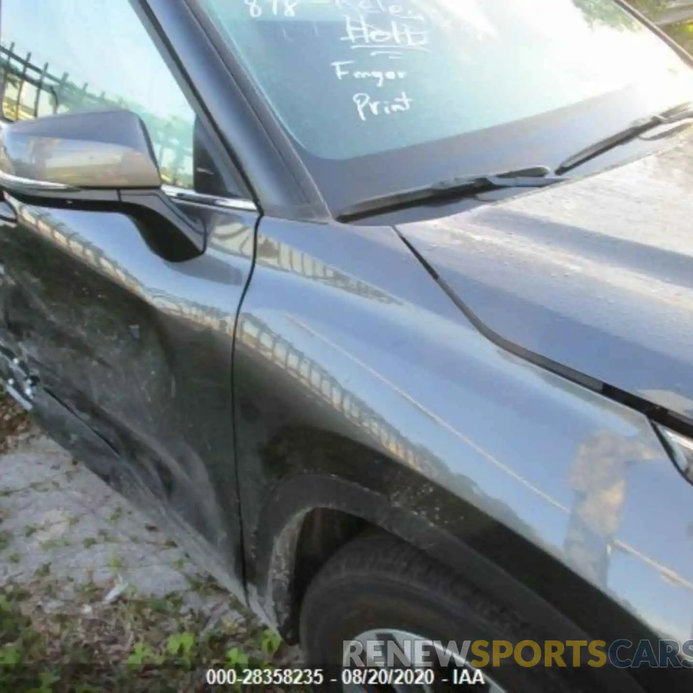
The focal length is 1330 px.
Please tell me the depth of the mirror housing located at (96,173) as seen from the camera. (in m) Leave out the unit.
1.903
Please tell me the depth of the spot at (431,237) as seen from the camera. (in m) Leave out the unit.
1.785
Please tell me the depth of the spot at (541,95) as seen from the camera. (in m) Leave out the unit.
2.165
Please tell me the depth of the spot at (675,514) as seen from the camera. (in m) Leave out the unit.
1.473
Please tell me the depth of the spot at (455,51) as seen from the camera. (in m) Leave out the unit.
2.165
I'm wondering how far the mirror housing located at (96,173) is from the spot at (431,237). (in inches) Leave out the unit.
19.7
